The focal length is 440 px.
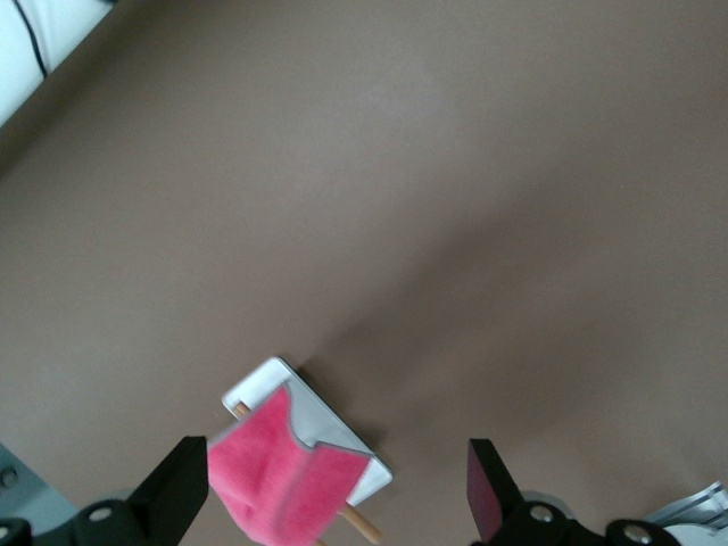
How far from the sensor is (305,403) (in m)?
0.581

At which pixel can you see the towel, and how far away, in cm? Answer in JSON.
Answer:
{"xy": [278, 484], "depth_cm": 46.0}

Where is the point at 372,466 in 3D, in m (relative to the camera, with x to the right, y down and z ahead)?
(0.007, 0.259, 0.602)

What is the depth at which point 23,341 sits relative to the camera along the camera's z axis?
1.937 ft

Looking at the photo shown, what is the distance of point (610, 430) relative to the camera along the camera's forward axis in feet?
1.879

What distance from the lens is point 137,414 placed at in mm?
611

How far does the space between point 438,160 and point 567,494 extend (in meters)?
0.484

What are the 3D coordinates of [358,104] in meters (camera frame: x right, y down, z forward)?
(-0.010, -0.192, 0.485)

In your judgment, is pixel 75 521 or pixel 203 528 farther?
pixel 203 528

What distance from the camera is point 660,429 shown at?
0.568m

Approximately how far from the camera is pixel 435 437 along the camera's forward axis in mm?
591

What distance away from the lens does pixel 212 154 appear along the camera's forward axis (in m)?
0.509

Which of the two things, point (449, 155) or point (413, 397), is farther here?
point (413, 397)

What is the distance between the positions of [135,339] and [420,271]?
0.383 meters

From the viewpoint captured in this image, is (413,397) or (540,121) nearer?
(540,121)

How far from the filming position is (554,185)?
19.52 inches

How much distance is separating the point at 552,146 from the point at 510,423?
1.151 ft

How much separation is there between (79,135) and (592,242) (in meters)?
0.613
